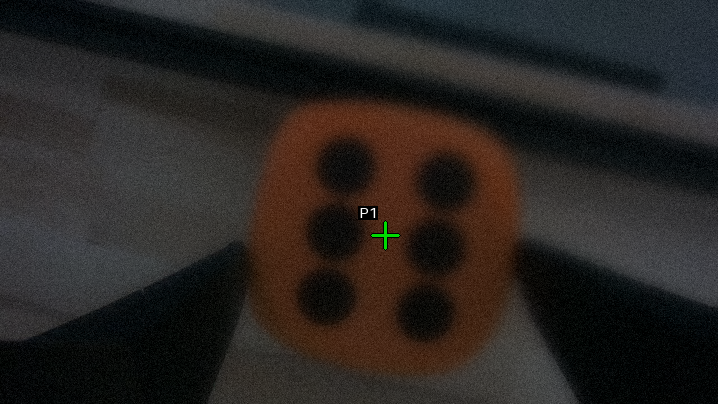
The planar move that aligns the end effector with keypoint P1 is 0.2cm left and 1.1cm up.
